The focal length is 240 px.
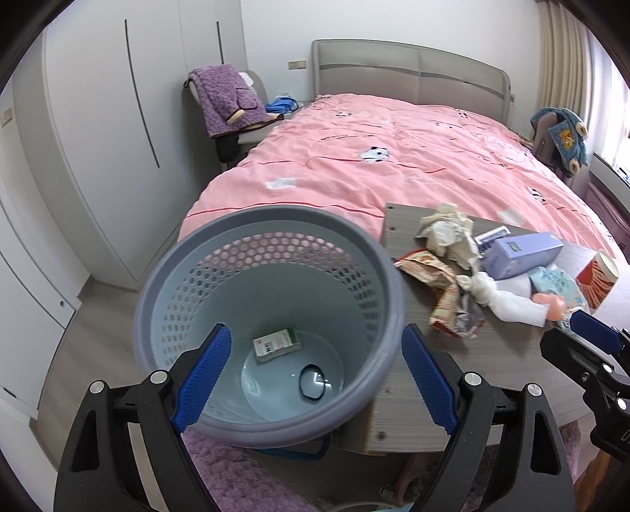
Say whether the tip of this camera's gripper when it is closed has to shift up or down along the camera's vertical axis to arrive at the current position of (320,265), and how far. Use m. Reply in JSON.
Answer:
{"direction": "up", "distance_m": 0.039}

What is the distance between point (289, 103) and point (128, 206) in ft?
4.669

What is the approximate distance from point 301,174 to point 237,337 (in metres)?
0.391

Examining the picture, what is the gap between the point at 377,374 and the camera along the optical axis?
152mm

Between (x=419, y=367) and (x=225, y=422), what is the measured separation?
0.134 metres

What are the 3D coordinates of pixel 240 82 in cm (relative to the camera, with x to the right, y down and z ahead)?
(-46.9, -115.4, 111.2)

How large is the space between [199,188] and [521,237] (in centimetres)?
173.6

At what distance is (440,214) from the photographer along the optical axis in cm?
25.7

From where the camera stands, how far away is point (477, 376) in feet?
0.219

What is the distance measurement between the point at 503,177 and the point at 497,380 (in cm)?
70.3

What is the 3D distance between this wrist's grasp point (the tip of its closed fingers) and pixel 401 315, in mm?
87

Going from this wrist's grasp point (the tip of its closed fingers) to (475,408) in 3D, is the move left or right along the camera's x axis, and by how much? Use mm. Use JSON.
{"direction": "right", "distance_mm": 49}

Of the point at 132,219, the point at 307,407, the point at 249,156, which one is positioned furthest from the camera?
the point at 132,219

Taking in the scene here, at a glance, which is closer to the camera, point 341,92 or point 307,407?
point 307,407

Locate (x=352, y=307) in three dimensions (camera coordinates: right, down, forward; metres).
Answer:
(0.048, 0.051, 0.311)

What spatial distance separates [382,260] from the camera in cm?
22.3

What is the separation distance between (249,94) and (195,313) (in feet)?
4.806

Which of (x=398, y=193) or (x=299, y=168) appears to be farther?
(x=299, y=168)

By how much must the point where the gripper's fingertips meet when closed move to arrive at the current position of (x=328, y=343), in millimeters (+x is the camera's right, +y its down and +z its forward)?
(22, 100, 295)

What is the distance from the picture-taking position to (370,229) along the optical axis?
0.444 metres

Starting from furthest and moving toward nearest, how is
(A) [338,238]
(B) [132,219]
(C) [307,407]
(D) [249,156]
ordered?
(B) [132,219] → (D) [249,156] → (C) [307,407] → (A) [338,238]

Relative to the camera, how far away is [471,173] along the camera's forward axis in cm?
56.0

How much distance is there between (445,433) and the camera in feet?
0.448

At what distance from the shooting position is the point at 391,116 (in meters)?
1.128

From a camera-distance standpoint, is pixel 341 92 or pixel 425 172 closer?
pixel 425 172

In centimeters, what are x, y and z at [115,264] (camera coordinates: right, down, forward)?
(-102.6, -2.1, 92.2)

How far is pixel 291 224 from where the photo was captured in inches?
11.94
